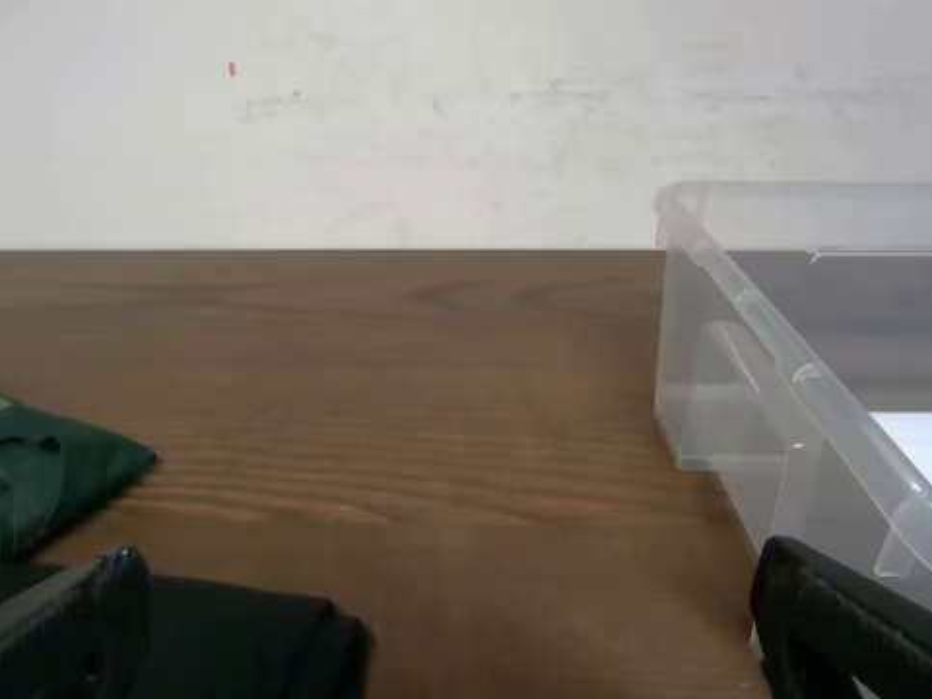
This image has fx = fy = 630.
**How far left or right should I steer the arm to line up with the black garment at [249, 643]?**
left 0.065m

**how far is the hand from the container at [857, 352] at the finger tips**
roughly 0.382m

**Point the gripper at the black garment at [249, 643]: going by the camera picture, up or down?**
down

**Compute the distance along the gripper's forward axis from the finger tips to the black garment at [249, 643].**
roughly 0.081m

